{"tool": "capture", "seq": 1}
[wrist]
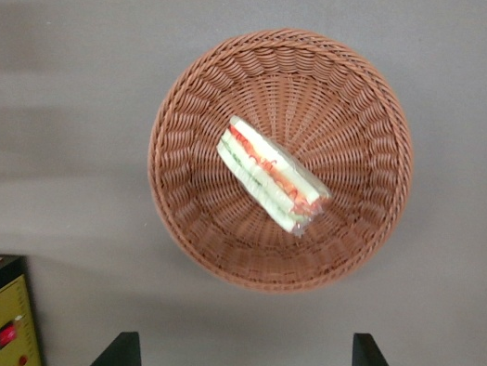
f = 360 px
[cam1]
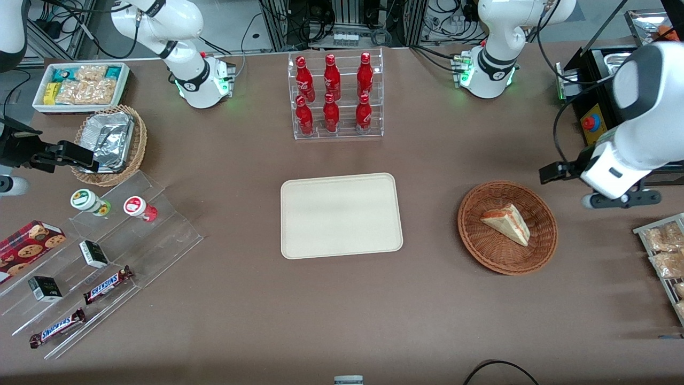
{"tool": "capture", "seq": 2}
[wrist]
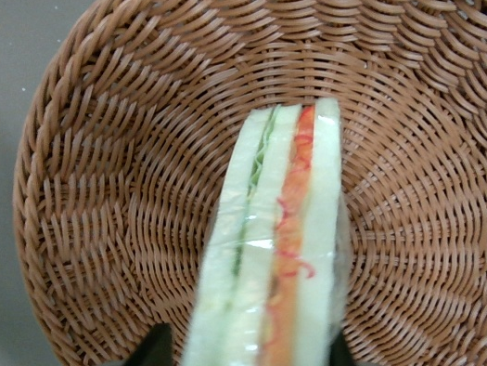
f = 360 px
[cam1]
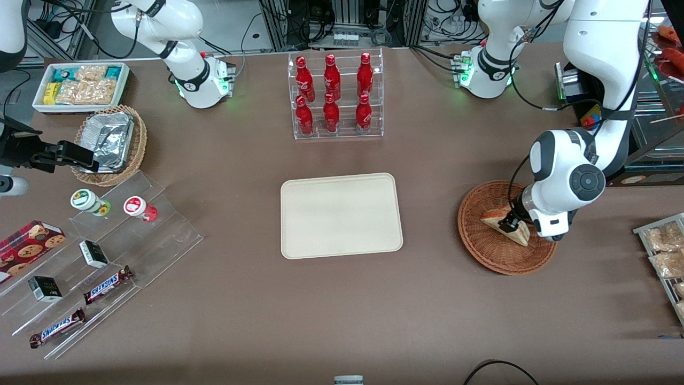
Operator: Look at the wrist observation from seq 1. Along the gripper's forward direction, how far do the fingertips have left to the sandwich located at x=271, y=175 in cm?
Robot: 20.7 centimetres along the approach axis.
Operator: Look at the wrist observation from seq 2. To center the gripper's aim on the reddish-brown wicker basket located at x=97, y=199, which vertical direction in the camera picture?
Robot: Move the hand up.
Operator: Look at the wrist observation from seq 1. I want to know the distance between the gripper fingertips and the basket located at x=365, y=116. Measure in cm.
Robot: About 32.3 centimetres from the basket located at x=365, y=116.
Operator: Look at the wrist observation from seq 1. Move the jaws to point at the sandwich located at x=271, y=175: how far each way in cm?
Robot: Approximately 0.8 centimetres to the right and 6.6 centimetres up.
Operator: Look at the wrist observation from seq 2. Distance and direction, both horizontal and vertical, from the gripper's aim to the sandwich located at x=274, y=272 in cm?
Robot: You'd go 1.1 centimetres to the right and 3.9 centimetres up.
